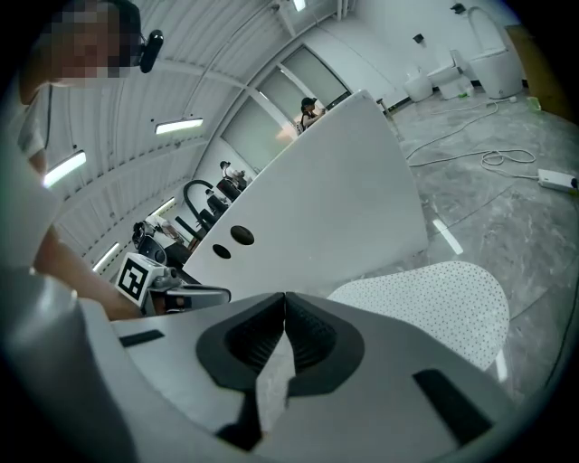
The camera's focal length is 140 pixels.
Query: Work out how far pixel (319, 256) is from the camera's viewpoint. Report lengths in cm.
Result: 52.1
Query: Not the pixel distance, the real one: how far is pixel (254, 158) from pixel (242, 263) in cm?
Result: 382.9
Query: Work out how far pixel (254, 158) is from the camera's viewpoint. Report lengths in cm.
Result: 370.2
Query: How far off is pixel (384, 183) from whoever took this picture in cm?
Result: 31.0
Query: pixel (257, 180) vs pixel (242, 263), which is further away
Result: pixel (242, 263)
